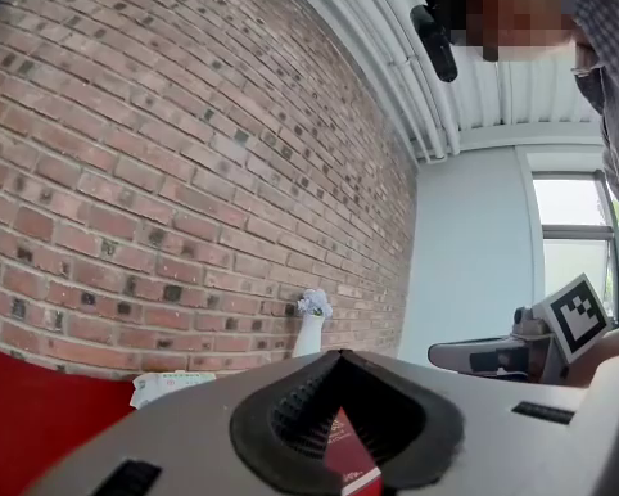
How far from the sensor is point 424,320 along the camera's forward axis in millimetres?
1415

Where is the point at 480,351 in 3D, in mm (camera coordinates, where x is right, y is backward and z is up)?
(161, -127, -99)

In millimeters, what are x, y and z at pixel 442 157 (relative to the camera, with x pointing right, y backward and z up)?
(1237, -1503, 889)

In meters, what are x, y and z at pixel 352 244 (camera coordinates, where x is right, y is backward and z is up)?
(0.211, -0.933, 0.017)

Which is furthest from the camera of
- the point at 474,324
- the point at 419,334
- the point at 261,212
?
the point at 419,334

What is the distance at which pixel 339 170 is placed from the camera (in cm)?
86.2

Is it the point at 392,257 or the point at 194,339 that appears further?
the point at 392,257

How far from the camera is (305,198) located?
71.5 cm

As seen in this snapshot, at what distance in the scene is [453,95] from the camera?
1176 mm

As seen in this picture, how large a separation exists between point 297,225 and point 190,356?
0.517 m

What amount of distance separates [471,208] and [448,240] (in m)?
0.376

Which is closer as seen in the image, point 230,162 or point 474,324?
point 230,162

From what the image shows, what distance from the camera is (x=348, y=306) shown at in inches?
36.07

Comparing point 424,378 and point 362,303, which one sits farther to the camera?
point 362,303

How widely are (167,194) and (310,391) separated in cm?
51.2

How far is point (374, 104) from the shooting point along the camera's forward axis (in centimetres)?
113.5

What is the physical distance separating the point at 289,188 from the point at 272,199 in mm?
84

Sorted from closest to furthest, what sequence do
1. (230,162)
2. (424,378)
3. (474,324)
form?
(424,378) < (230,162) < (474,324)

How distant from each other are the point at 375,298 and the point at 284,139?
975 millimetres

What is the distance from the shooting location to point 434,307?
1.390 meters

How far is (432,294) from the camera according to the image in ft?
4.711

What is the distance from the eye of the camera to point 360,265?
0.989 meters

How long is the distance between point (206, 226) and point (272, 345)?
42.4 cm
